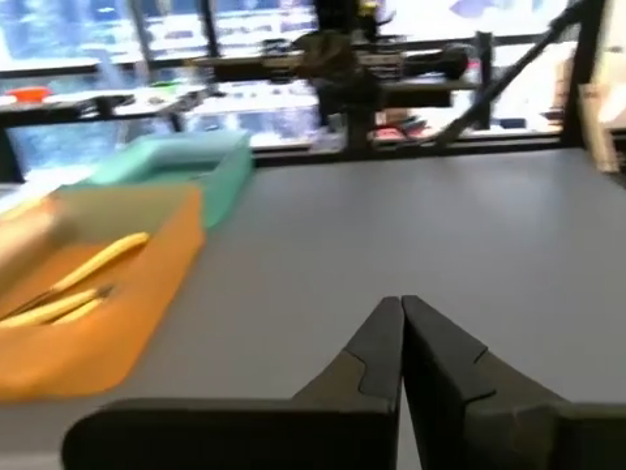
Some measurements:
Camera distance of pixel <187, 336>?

14.1 in

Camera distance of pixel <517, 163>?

25.4 in

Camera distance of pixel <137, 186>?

19.7 in

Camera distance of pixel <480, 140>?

28.3 in

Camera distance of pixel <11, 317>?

14.9 in

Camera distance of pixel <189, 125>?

95.5 in

